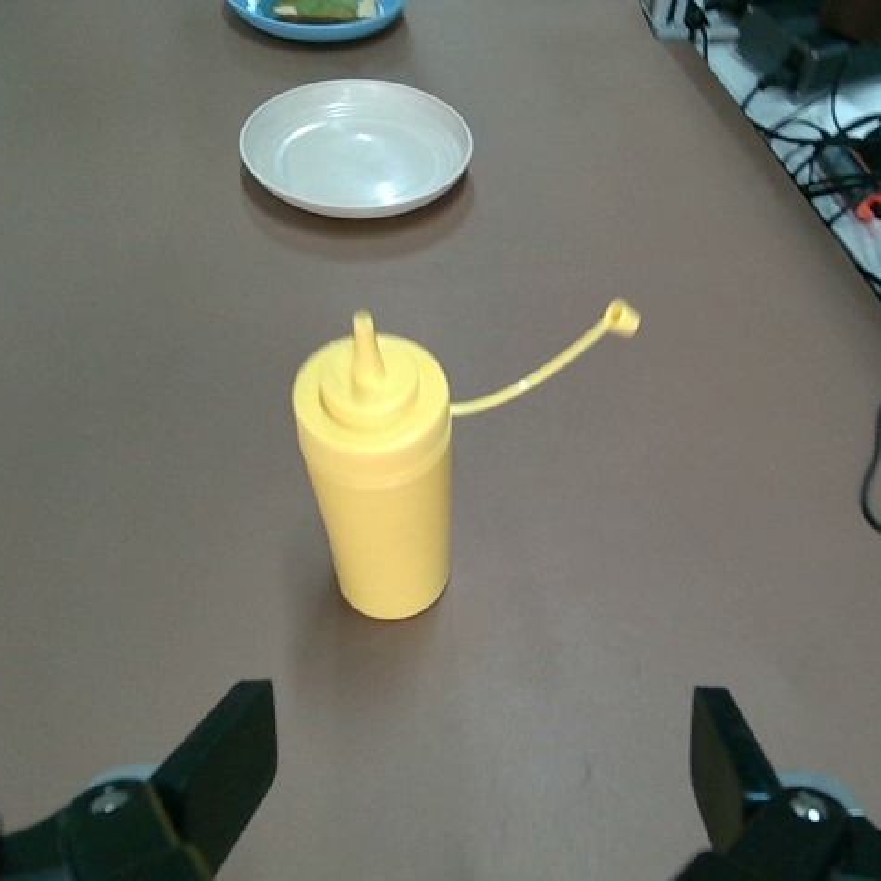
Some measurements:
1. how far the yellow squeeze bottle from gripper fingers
13.4 cm
